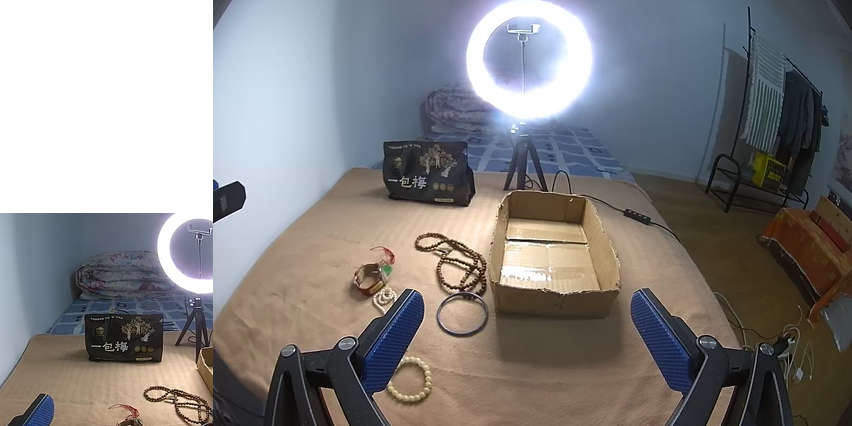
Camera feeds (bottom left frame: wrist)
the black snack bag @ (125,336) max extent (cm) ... 23.8
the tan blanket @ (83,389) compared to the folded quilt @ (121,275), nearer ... tan blanket
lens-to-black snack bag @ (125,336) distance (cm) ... 57.8
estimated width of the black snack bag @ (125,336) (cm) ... 14.3
